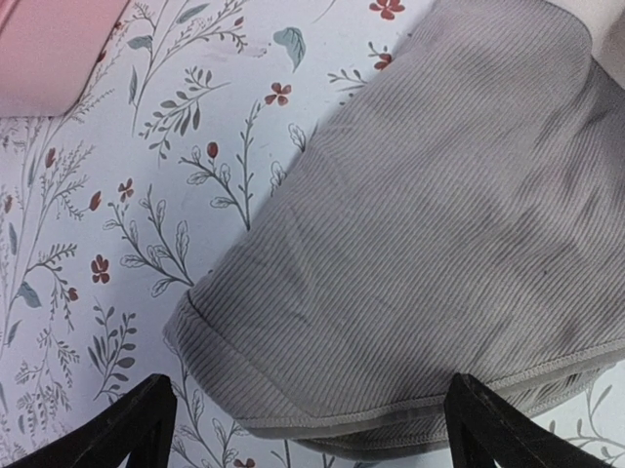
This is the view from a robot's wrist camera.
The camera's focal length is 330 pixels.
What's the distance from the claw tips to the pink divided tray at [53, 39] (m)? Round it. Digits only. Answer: 0.23
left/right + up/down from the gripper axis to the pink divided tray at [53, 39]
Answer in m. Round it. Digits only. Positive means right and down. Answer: [-0.16, -0.13]
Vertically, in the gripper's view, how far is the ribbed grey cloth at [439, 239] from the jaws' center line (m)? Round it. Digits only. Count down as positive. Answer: -0.04
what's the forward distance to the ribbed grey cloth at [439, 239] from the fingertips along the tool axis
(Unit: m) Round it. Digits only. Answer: 0.03
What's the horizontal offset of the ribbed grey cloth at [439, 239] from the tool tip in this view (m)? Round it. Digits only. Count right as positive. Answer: 0.04
